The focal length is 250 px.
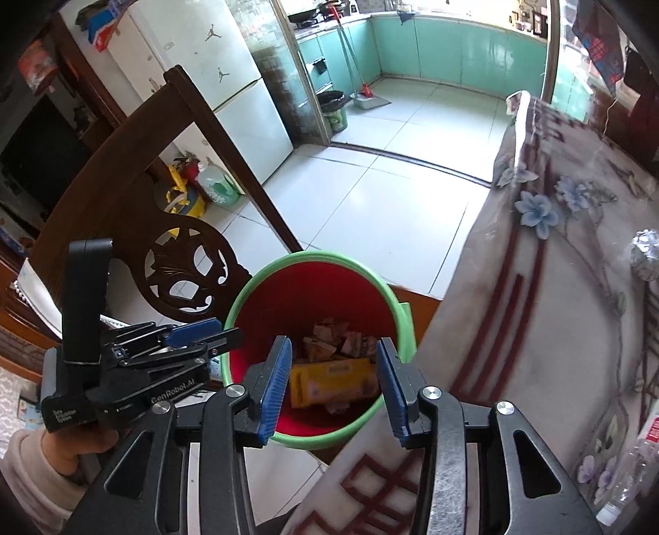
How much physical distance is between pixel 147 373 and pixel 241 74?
1486 millimetres

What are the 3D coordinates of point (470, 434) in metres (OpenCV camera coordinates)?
(0.045, 0.050, 0.061)

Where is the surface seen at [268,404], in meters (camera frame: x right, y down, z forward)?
(-0.021, 0.043, 0.077)

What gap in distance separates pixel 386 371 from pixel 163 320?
1542 millimetres

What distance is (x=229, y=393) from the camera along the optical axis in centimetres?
7.6

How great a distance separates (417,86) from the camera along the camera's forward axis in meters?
1.758

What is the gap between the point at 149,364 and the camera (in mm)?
124

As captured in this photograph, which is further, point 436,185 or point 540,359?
point 436,185

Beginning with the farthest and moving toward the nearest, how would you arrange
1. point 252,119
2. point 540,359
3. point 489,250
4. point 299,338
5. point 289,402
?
1. point 252,119
2. point 299,338
3. point 289,402
4. point 489,250
5. point 540,359

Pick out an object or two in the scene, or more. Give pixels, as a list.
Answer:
- clear plastic bottle [630, 473]
- crumpled foil ball [645, 255]

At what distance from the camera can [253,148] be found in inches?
52.23

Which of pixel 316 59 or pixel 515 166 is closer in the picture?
pixel 515 166

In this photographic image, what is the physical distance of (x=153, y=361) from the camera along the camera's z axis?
0.414 feet

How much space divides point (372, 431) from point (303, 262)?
9.07 inches

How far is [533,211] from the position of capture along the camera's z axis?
0.666 ft

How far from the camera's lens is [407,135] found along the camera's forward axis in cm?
141.9

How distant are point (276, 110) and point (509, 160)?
148.9 cm

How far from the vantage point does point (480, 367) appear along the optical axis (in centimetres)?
16.2
